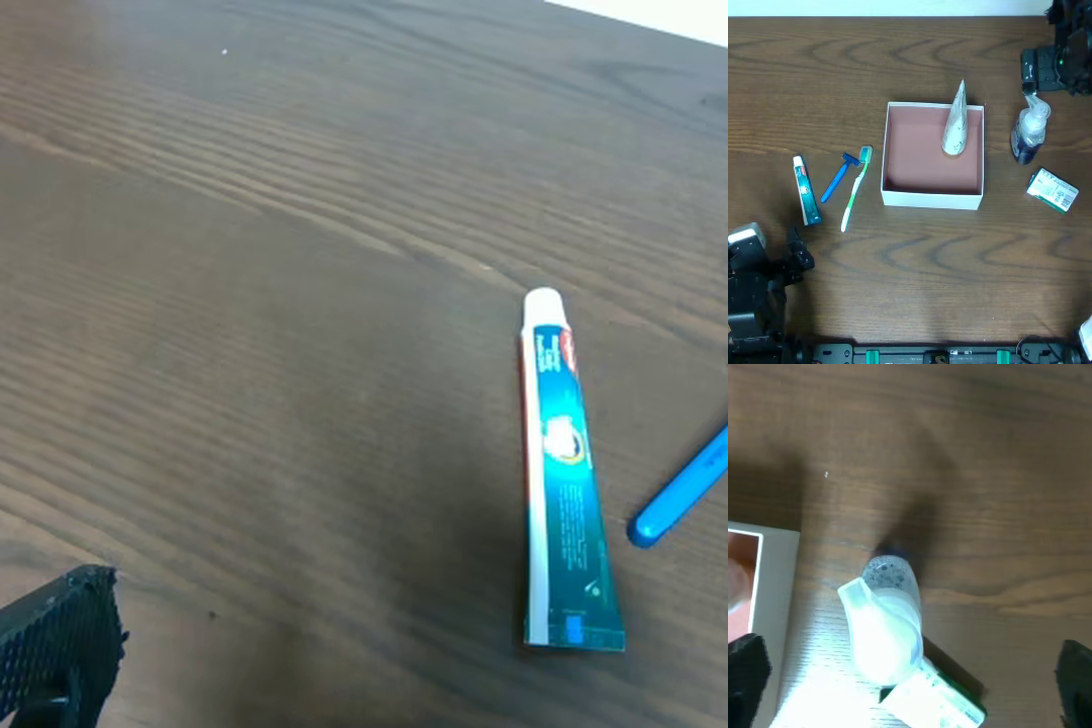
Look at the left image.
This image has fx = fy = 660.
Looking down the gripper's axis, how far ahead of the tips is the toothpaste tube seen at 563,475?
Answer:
4.8 in.
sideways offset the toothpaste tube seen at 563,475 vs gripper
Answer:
Right: 2.0 in.
